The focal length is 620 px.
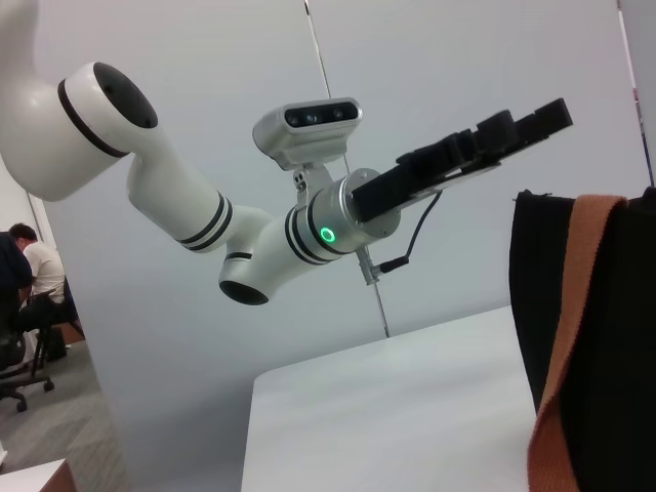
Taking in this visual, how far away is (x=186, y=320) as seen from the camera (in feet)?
2.659

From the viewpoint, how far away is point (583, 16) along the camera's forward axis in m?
0.824

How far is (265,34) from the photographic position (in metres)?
0.780

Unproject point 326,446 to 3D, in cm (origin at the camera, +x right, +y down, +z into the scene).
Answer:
(-0.7, 17.4, 54.5)

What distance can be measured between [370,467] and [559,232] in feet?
0.873

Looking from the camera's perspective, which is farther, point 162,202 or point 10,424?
point 10,424

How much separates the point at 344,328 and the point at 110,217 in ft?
1.097

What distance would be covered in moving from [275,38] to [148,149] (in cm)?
36.8

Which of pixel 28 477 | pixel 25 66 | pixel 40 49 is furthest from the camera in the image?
pixel 28 477

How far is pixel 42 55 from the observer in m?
0.753

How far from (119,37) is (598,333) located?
677mm

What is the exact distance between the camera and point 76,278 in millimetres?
790

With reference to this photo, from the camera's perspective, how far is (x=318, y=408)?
25.13 inches

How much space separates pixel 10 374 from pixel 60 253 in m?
3.859

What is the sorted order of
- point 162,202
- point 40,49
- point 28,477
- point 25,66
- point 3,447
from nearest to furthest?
point 25,66 < point 162,202 < point 40,49 < point 28,477 < point 3,447

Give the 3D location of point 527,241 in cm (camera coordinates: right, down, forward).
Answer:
(10.3, -0.3, 33.4)

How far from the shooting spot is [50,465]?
1.276 m

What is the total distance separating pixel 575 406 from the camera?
0.970ft

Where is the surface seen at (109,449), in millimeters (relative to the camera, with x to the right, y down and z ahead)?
(-963, 862, 2676)

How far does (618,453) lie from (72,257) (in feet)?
2.255

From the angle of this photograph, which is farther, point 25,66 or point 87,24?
point 87,24

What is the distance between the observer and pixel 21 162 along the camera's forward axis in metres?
0.438

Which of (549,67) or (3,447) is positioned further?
(3,447)
